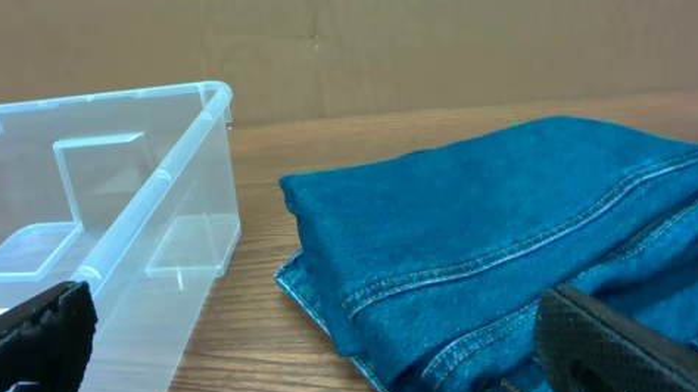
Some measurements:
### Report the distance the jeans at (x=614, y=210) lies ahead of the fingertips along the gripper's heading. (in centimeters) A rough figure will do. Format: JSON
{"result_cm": 18}

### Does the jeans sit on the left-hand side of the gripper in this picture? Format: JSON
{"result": false}

